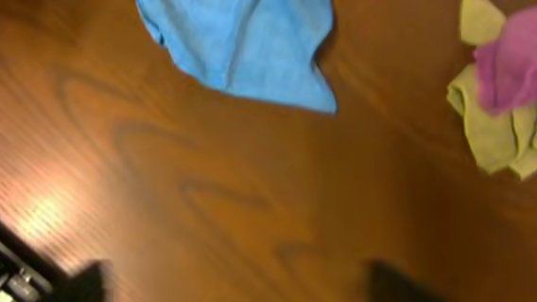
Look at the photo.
For a straight-on approach to the purple cloth @ (x=506, y=57), what lateral and vertical repositioning does the gripper need first? In mm, please. Reply in plain English. Move 314 mm right and 43 mm up to align with the purple cloth @ (x=506, y=57).
If I'm looking through this camera, how far away is the purple cloth @ (x=506, y=57)? In mm, please. Reply in plain English. Maybe 351 mm.
Could you work out how far sideways the hand needs to shift to line up with the blue cloth @ (x=241, y=43)? In mm, please. Reply in plain English. For the blue cloth @ (x=241, y=43): 10 mm right.
